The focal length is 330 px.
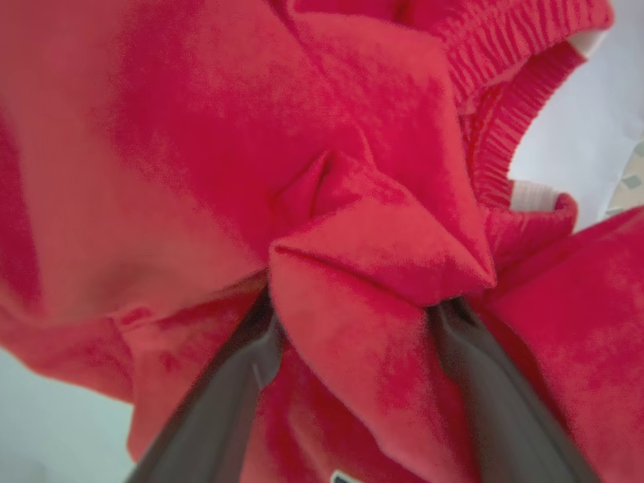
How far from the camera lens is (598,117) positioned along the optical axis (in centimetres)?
22.1

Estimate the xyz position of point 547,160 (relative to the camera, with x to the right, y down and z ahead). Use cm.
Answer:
(16.4, -6.0, 22.4)

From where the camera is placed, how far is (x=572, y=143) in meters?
0.223

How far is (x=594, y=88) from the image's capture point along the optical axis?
210 mm

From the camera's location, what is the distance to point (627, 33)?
201 mm

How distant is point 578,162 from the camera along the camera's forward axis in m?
0.230

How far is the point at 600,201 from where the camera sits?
9.87 inches

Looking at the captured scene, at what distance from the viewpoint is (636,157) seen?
24.6 cm

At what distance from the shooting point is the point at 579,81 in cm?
20.7

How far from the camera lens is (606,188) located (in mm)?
249
